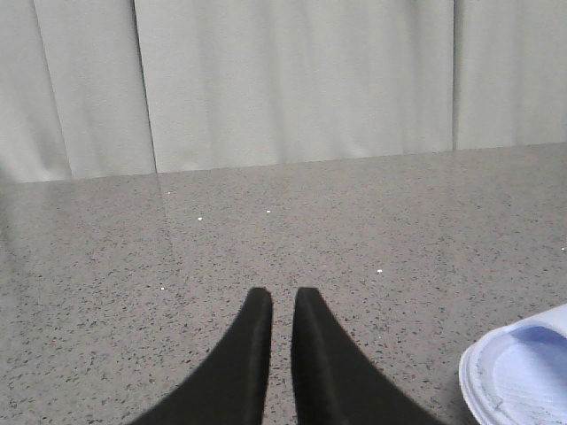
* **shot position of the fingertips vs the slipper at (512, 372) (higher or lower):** higher
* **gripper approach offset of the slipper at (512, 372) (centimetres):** 6.3
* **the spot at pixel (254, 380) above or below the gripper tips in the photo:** below
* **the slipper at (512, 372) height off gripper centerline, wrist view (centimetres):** down 7.6
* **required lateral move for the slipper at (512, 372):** right
